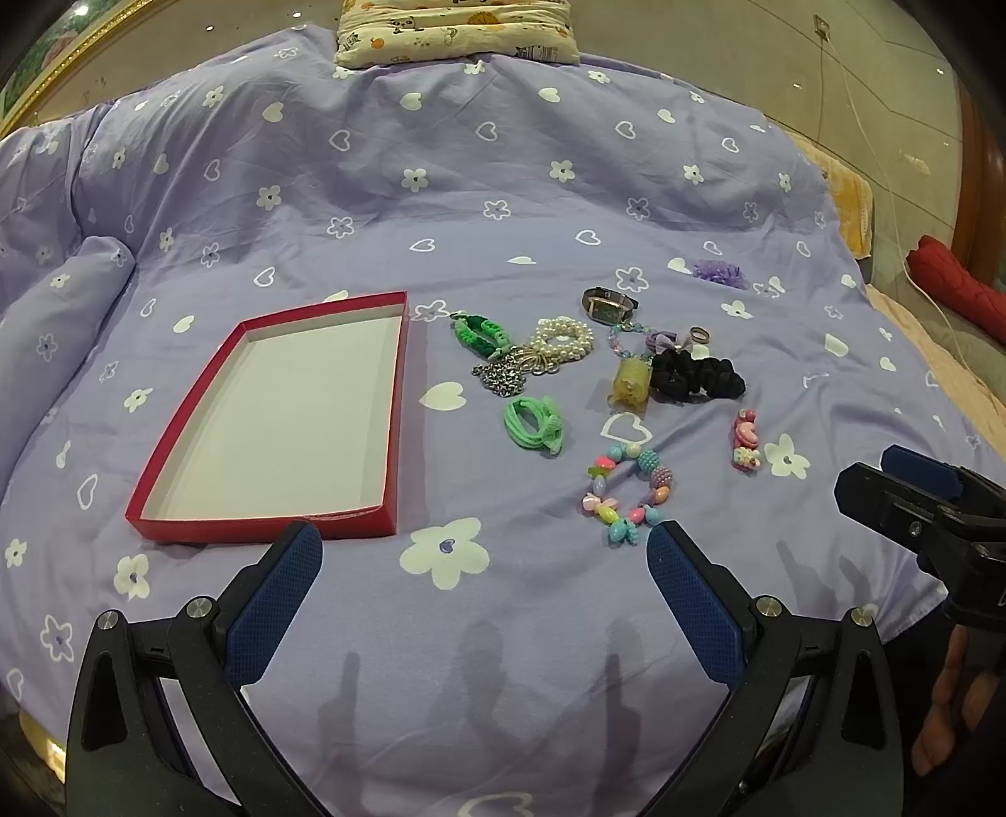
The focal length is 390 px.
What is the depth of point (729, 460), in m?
0.229
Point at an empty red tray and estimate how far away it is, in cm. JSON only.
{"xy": [395, 402], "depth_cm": 27.0}
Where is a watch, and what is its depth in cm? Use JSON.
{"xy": [607, 308], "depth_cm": 38.0}
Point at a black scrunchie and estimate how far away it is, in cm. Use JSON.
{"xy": [698, 376], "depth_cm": 28.6}
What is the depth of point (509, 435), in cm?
26.6
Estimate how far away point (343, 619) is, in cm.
15.7
